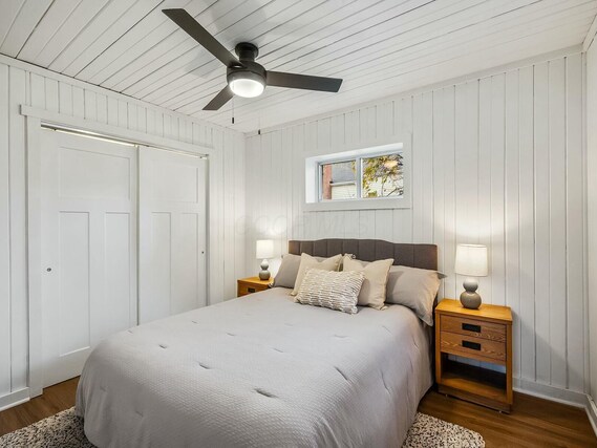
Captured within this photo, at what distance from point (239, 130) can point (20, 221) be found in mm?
2511

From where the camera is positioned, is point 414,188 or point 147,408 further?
point 414,188

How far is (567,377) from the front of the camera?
7.34 ft

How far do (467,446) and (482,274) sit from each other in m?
1.10

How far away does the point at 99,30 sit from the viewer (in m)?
2.01

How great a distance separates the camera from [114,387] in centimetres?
155

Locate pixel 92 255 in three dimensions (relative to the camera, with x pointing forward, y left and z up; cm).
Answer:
(287, 188, -29)

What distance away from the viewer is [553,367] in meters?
2.28

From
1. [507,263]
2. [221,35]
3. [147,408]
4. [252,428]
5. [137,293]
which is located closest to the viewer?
[252,428]

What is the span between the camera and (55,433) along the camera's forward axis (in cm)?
194

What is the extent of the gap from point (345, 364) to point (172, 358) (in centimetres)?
86

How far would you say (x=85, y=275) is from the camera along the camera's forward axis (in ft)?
9.27

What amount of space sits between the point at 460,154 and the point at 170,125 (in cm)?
295

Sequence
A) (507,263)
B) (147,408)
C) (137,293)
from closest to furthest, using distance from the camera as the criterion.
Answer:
(147,408) → (507,263) → (137,293)

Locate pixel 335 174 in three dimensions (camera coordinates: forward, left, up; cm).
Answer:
(363, -43, 58)

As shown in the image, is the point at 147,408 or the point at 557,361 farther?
the point at 557,361

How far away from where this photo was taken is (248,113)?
3.51 m

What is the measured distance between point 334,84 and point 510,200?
65.7 inches

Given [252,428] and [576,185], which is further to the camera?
[576,185]

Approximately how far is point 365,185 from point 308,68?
4.53 ft

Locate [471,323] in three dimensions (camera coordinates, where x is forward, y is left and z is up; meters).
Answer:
(2.26, -1.26, -0.73)

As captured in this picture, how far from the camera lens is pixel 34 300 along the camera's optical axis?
8.09 ft

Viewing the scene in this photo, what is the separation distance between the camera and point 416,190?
2.88m
